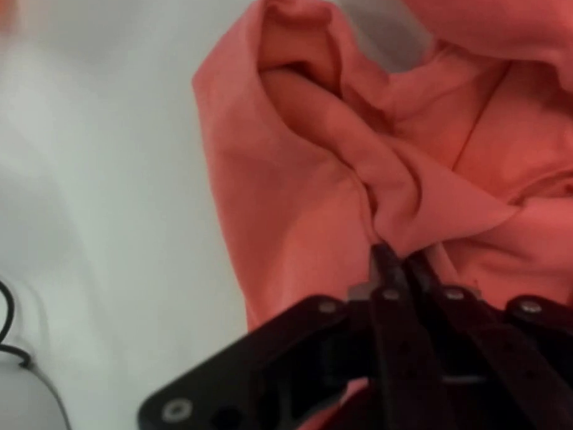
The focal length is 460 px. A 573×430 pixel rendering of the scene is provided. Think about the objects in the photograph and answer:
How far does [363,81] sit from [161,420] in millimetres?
131

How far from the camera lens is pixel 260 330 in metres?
0.111

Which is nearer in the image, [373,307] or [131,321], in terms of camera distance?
[373,307]

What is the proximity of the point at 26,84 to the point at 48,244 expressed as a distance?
85 millimetres

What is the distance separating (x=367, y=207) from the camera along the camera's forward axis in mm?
167

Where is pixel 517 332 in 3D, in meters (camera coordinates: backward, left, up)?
(-0.100, -0.052, -0.026)

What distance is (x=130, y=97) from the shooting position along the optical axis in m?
0.223

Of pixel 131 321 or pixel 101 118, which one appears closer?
pixel 101 118

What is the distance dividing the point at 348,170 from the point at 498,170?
5.8 cm

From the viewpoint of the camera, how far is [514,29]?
0.472ft

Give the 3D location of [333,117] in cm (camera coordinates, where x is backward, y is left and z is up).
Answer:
(-16.8, -1.8, 3.6)

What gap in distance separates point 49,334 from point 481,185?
0.256 meters

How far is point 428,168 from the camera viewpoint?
6.45 inches

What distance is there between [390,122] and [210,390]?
121mm

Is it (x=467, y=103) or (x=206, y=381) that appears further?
(x=467, y=103)

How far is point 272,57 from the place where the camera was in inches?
6.73

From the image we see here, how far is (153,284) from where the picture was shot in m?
0.255

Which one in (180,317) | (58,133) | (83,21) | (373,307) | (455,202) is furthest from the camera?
(180,317)

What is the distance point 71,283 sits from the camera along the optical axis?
26.6 centimetres

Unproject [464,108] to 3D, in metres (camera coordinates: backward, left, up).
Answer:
(-0.173, -0.069, 0.041)

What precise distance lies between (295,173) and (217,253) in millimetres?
87

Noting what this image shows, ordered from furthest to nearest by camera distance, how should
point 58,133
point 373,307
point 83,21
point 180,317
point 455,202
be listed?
point 180,317
point 58,133
point 83,21
point 455,202
point 373,307

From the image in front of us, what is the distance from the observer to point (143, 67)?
0.217 meters
